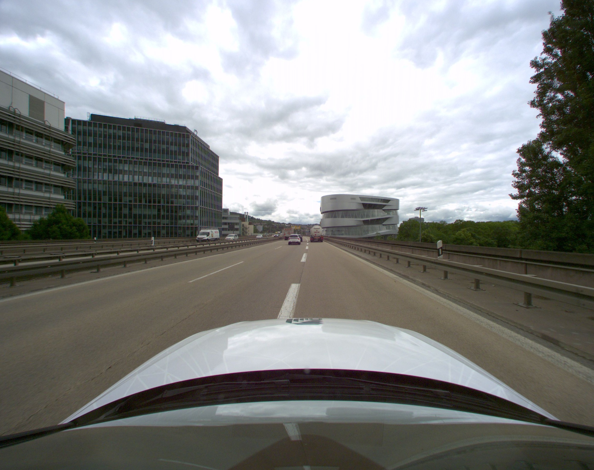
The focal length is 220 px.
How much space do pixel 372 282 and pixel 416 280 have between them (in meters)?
1.43

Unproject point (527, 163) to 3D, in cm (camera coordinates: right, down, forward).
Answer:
(1402, -430, 1377)

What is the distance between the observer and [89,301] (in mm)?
5379

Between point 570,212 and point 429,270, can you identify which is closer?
point 429,270

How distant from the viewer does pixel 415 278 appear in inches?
285

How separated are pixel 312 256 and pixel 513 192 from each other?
1384 centimetres

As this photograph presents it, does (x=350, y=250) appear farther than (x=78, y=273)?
Yes

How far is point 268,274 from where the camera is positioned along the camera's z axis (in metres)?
8.89

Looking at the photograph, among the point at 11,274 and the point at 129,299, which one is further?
the point at 11,274

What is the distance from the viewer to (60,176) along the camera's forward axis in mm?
42924

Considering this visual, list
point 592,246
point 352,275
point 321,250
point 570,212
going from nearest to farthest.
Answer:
1. point 352,275
2. point 592,246
3. point 570,212
4. point 321,250

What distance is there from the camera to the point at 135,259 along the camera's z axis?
10903 millimetres

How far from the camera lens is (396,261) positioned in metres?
11.3

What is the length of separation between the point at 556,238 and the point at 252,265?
16.4 m

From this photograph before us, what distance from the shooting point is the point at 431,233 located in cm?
6554

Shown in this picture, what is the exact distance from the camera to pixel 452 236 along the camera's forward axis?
2646 inches

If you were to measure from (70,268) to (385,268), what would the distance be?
12187 millimetres

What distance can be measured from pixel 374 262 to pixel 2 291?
13.5 m

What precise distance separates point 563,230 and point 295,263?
14419 mm

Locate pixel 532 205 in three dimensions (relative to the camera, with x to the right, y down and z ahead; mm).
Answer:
(13672, -1612, 13115)

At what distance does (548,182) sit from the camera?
13390mm

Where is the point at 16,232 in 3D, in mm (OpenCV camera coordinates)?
(-29651, -127, 23146)

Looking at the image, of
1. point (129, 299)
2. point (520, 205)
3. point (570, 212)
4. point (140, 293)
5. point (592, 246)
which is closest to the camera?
point (129, 299)
